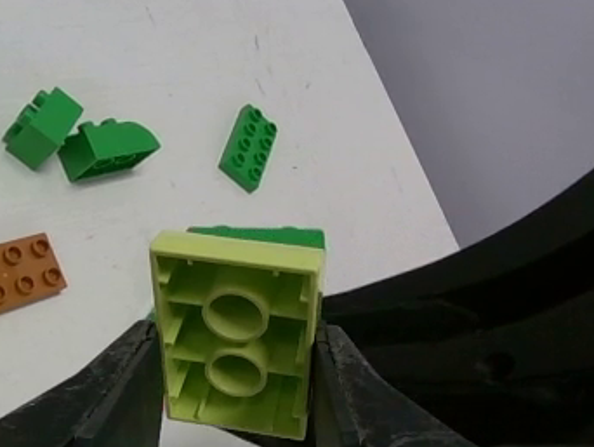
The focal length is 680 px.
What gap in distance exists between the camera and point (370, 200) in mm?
606

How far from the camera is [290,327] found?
0.451ft

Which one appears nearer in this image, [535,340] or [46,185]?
[535,340]

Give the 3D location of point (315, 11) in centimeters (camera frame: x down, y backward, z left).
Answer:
(-19.7, -65.1, -1.6)

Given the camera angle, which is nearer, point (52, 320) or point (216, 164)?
point (52, 320)

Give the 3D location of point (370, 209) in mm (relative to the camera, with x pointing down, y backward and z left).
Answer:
(-12, -601, -64)

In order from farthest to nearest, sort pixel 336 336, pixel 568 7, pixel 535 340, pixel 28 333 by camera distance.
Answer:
1. pixel 568 7
2. pixel 28 333
3. pixel 535 340
4. pixel 336 336

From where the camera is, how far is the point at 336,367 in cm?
11.4

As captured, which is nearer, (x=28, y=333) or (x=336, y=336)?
(x=336, y=336)

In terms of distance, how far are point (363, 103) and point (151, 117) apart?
26.5 centimetres

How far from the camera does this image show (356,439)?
0.083 meters

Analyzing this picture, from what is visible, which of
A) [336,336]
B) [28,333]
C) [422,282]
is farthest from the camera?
[28,333]

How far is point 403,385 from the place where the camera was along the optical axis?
0.163 metres

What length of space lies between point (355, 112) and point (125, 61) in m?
0.250

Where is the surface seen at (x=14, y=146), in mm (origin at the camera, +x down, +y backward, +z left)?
(-41, -359, 151)

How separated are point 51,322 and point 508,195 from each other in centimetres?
51.3

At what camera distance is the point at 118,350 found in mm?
121

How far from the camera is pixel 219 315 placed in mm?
132

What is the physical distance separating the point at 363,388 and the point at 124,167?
338 mm

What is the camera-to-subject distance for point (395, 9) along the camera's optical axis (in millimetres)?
737

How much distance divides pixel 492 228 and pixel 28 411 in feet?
2.259

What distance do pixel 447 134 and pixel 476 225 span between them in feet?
0.333

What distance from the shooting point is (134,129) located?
39.3cm
